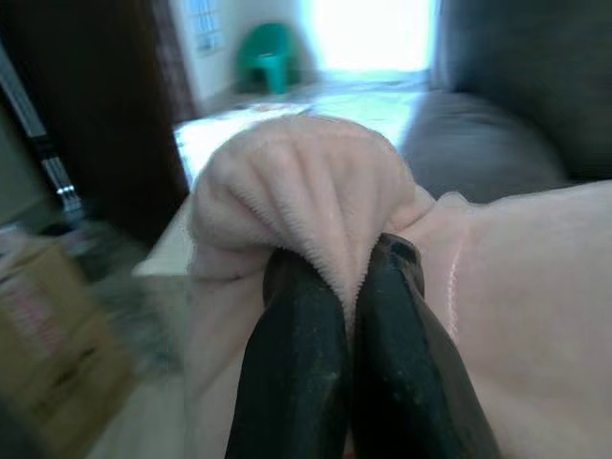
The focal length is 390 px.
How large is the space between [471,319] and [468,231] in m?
0.030

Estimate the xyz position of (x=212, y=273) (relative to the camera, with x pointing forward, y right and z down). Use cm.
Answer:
(11.3, -2.7, 1.3)

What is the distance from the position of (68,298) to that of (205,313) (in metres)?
0.794

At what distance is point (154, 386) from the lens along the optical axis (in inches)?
36.16

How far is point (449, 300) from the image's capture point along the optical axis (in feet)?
0.335

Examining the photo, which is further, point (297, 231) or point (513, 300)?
point (513, 300)

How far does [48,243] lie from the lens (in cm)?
74.3

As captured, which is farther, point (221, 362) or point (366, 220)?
point (221, 362)

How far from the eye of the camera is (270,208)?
77mm

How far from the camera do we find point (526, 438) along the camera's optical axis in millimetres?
78

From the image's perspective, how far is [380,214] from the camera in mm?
81

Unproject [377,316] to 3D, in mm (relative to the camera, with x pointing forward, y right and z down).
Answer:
(61, 11, 14)

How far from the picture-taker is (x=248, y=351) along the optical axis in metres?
0.061

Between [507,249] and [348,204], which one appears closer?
[348,204]

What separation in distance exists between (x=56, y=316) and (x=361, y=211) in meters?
0.851

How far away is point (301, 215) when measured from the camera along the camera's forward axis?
0.236ft

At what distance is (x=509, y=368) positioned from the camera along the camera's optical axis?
0.092 meters

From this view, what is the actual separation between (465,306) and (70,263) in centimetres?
84.6

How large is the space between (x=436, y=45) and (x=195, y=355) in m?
0.846

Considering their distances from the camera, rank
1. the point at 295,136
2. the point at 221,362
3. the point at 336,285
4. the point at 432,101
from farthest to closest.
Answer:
the point at 432,101
the point at 221,362
the point at 295,136
the point at 336,285

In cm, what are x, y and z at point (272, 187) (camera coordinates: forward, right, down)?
(7.7, -0.7, -0.8)

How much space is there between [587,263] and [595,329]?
0.74 inches

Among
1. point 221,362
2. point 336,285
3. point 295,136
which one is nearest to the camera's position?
point 336,285
